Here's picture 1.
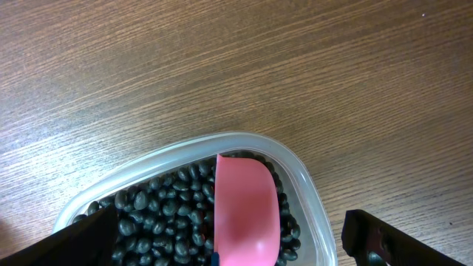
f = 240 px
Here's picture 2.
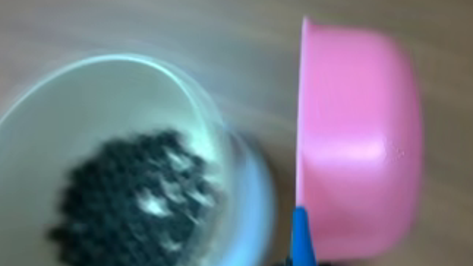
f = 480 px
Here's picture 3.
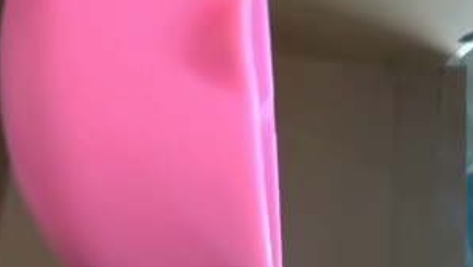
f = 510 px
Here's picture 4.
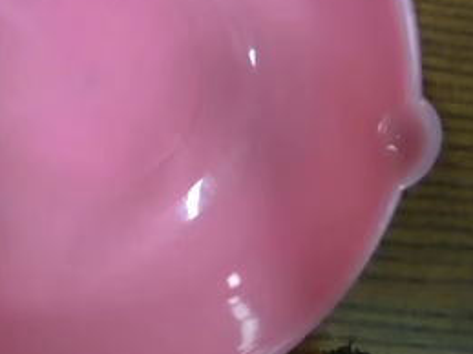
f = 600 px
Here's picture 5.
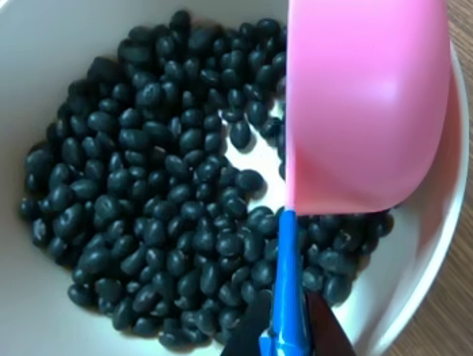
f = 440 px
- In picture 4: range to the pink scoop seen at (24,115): 0.091m
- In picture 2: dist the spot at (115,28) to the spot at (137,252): 0.220m
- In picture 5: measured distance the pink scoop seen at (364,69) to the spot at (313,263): 0.094m
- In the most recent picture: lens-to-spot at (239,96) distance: 0.184m
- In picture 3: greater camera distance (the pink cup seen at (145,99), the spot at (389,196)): The spot at (389,196)
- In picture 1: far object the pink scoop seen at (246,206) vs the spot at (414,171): The spot at (414,171)
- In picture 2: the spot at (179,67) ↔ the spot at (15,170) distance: 0.144m
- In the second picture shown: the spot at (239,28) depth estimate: 0.397m
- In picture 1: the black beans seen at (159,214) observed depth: 0.152m
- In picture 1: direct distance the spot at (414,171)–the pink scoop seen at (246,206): 0.160m
